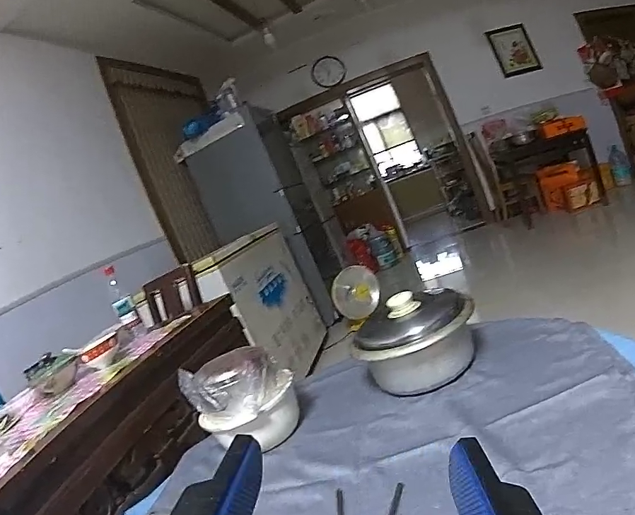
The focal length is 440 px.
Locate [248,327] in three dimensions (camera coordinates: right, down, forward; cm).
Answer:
(-32.8, 32.6, 202.7)

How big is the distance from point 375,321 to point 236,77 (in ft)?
15.15

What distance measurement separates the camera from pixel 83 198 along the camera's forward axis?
217.8 centimetres

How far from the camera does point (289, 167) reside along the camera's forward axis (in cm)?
353.4

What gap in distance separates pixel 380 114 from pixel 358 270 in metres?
2.72

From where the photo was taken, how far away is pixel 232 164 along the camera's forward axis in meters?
3.21

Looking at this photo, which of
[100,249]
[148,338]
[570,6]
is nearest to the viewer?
[148,338]

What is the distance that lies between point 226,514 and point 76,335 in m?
2.08

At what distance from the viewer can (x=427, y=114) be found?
476.2cm

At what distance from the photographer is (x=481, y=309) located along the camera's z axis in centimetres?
241.7

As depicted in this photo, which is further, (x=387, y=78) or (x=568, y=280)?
(x=387, y=78)

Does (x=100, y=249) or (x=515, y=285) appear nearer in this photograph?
(x=100, y=249)

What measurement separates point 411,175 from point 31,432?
4.90 meters

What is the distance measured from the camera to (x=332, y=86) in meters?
4.67

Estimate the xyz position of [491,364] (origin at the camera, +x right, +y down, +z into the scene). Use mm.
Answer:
(278, 166, 639)

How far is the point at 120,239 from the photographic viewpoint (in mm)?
2367

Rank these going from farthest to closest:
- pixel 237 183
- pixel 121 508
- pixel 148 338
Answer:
pixel 237 183 > pixel 148 338 > pixel 121 508

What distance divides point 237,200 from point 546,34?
385.9cm

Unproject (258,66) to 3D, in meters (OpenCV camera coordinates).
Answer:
(-0.713, -2.272, 4.747)

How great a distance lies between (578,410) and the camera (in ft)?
1.43

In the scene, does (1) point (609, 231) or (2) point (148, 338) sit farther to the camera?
(1) point (609, 231)

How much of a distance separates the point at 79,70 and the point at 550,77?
14.779 feet

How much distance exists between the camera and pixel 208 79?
4277 mm
